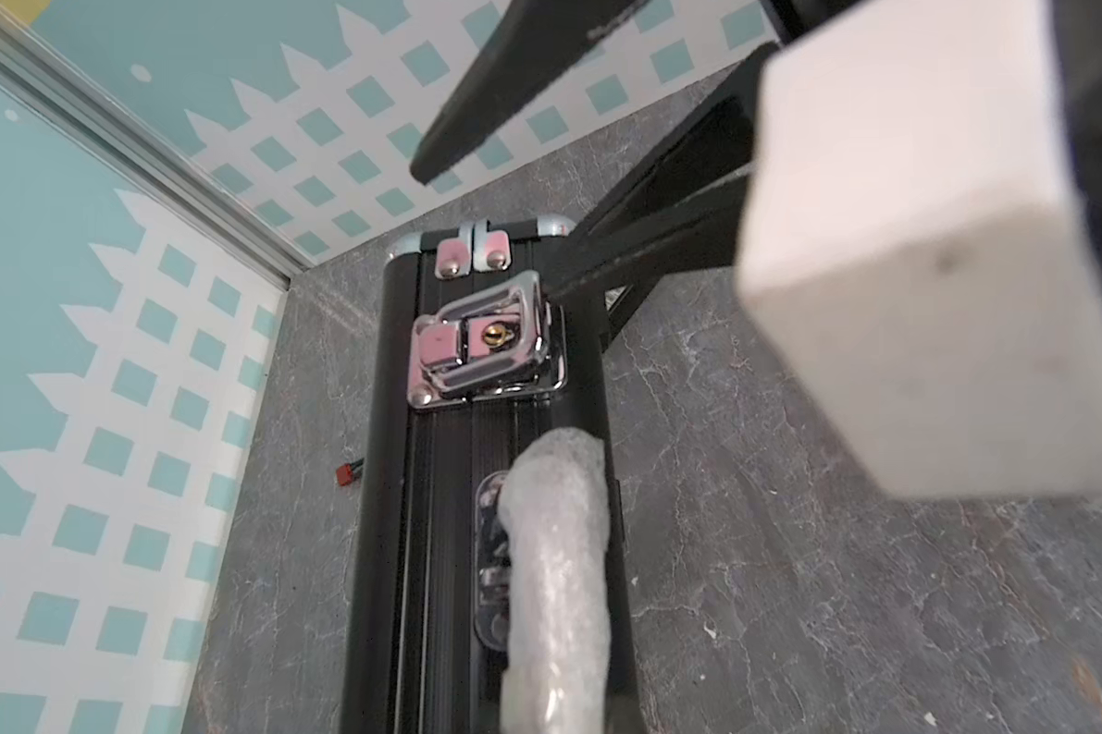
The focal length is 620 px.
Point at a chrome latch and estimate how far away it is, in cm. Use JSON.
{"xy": [489, 350], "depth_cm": 15.1}
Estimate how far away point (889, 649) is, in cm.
27.0
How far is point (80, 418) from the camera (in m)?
0.479
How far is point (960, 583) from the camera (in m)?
0.268
